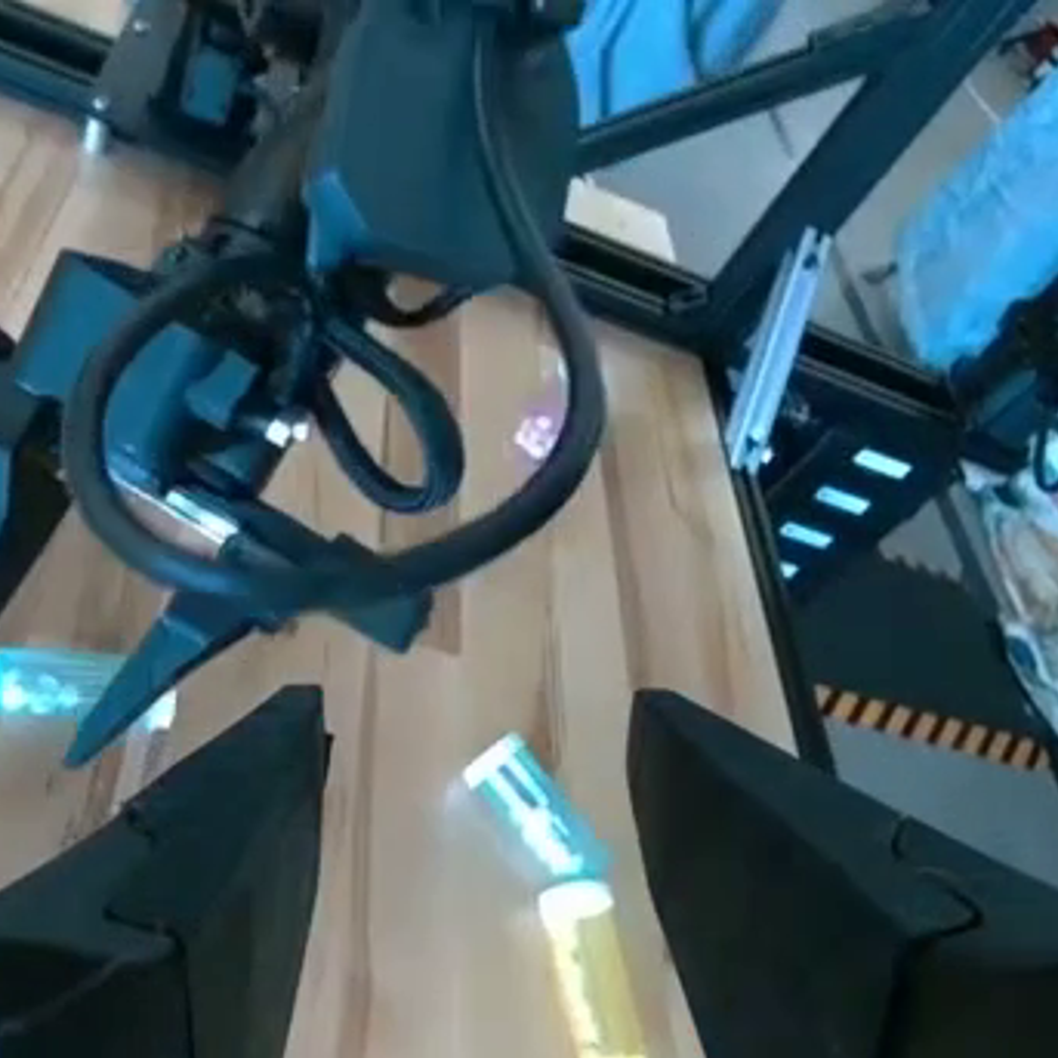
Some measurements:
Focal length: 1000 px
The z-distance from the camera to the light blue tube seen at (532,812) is 39.7 cm.
